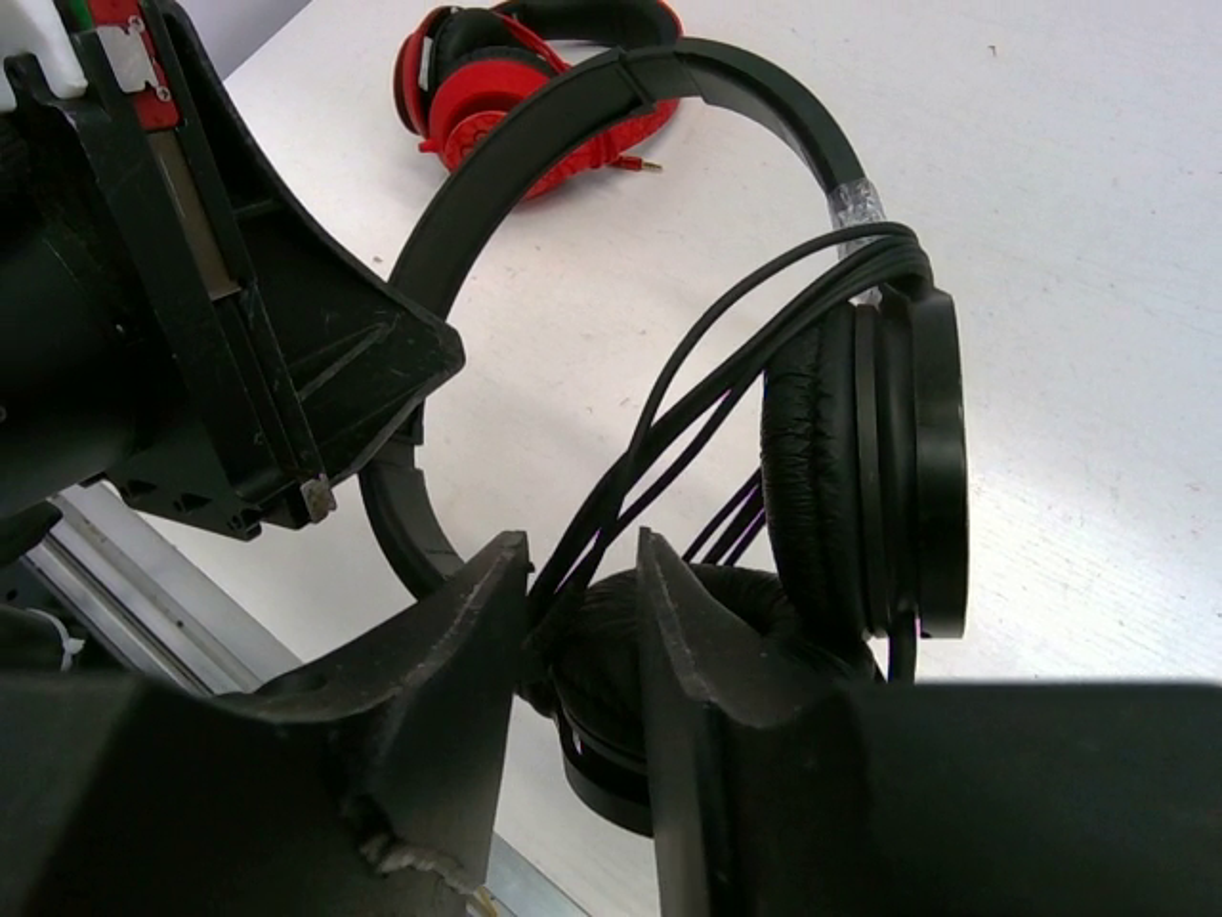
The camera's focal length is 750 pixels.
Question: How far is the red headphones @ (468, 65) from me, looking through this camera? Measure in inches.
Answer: 16.1 in or so.

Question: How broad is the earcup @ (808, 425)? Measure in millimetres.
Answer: It measures about 17 mm.

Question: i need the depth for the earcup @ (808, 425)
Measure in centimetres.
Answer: Roughly 13.7 cm from the viewpoint.

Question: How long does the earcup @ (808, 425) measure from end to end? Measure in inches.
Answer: I'd guess 2.3 in.

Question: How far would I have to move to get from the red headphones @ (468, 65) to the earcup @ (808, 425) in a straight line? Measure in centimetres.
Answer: Estimated: 36.6 cm.

